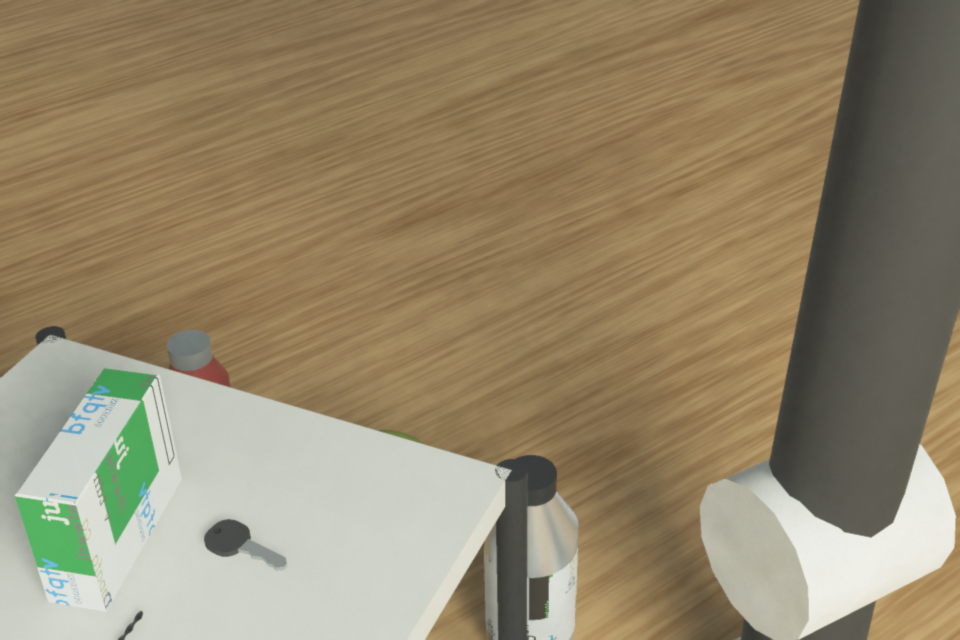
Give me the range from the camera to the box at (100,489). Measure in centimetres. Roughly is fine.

around 59 centimetres

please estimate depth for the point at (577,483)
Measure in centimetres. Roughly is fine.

around 98 centimetres

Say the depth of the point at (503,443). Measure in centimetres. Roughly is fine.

around 102 centimetres

